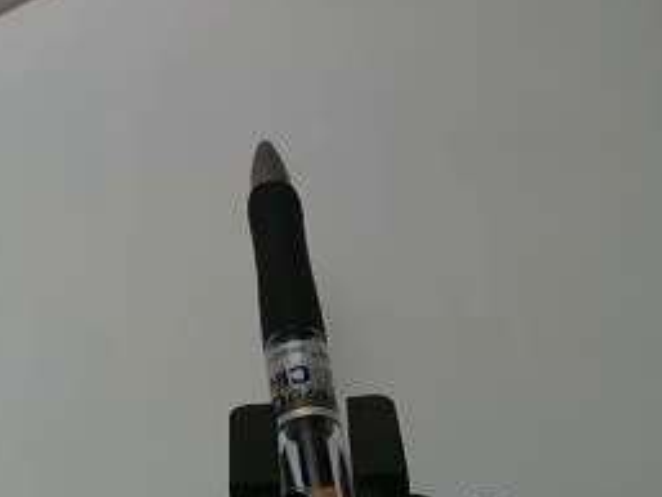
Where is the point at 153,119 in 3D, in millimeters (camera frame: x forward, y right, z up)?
(302, -54, 39)

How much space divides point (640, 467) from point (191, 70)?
17.2cm

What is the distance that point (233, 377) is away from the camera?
250mm

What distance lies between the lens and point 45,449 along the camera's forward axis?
236 mm

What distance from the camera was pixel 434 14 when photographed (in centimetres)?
33.0

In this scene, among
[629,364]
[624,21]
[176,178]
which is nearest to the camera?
[629,364]

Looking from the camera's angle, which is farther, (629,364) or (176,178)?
(176,178)

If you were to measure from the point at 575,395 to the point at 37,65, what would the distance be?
19.2 cm

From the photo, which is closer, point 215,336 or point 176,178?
point 215,336

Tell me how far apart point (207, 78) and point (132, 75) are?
0.079 feet

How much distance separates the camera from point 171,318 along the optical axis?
10.16 inches

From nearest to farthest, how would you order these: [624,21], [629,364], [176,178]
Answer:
1. [629,364]
2. [176,178]
3. [624,21]

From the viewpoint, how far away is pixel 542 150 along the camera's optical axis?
0.292m

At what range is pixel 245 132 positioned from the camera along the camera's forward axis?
299 millimetres

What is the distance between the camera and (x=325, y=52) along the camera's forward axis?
1.052 feet

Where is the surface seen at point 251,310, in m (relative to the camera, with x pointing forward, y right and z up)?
(0.261, -0.020, -0.015)

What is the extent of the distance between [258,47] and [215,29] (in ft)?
0.058

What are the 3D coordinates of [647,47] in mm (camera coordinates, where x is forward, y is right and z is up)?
(316, 99, 63)

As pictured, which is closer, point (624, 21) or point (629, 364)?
point (629, 364)

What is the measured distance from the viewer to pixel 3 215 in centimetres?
27.8

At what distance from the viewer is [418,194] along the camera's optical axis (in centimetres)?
28.3

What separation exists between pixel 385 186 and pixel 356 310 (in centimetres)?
4.1

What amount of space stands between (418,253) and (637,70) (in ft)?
0.324
